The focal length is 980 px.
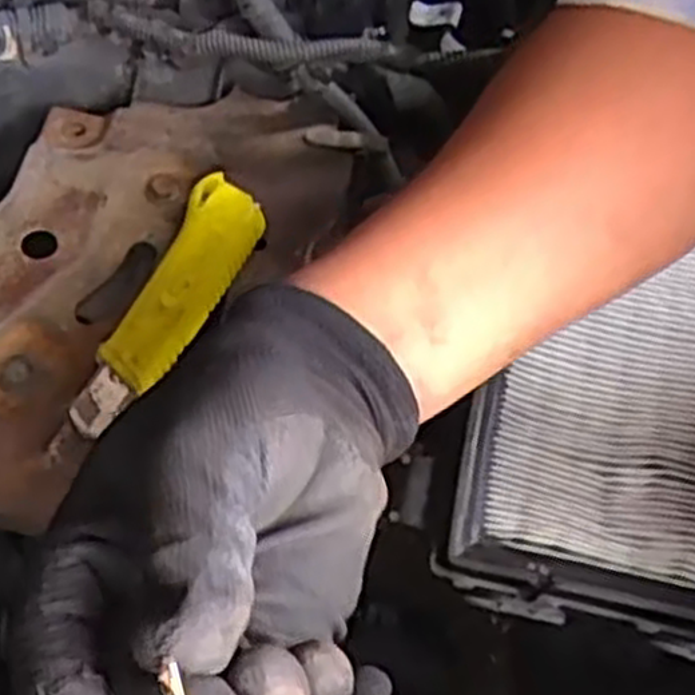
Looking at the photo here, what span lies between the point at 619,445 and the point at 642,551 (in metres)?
0.04

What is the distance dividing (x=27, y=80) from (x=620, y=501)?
1.198 ft

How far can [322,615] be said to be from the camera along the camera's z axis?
27.6cm

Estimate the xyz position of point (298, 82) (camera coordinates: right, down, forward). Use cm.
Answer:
(-2.6, -12.8, 47.3)

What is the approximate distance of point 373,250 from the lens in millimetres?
321

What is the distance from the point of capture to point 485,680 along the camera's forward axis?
0.56 m

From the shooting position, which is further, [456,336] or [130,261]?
[130,261]

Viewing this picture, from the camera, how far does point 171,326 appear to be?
42.1 centimetres

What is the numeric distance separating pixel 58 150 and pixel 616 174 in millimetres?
276

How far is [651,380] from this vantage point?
17.32 inches

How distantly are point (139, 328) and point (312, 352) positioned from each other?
14.0 cm

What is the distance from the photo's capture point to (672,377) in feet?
1.45

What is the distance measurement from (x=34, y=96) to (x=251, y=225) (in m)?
0.17

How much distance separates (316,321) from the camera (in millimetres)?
300

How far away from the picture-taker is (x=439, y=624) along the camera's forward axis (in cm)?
57.7

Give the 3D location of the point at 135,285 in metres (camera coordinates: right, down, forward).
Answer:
(-0.100, -0.029, 0.449)

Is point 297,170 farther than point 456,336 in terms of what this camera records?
Yes

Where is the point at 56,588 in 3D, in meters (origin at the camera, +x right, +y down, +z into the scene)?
(-0.074, 0.061, 0.242)

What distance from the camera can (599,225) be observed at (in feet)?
1.09

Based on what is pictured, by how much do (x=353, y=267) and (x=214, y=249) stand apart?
0.14 metres
